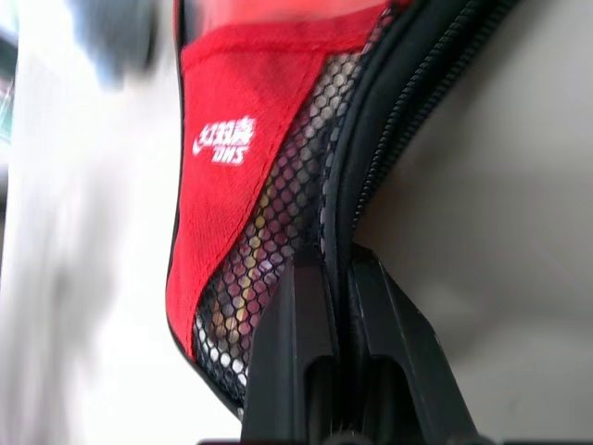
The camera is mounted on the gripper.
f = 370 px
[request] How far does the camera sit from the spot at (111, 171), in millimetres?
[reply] Approx. 270 mm.
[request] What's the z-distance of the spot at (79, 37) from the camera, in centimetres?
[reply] Approx. 21.8 cm.
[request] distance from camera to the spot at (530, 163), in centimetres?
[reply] Approx. 9.2 cm.
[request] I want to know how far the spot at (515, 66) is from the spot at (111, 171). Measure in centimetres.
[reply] Approx. 26.0 cm.
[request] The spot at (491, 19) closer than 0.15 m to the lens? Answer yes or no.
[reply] Yes.
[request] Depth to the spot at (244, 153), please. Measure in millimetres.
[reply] Approx. 114 mm.
